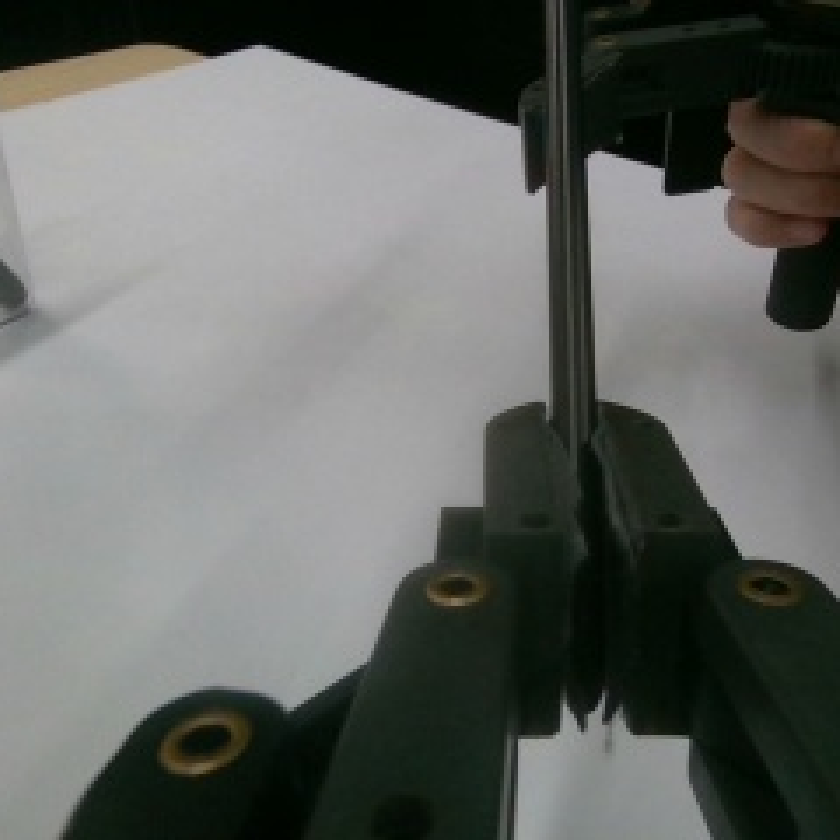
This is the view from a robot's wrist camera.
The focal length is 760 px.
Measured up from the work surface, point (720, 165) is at 3.8 inches.
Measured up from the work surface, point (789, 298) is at 2.3 inches.
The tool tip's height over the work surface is 4.0 inches.
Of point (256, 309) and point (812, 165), point (256, 309) is lower.
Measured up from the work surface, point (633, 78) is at 5.0 inches.
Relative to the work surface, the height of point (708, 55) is 5.3 inches.
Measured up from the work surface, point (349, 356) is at 0.0 inches.
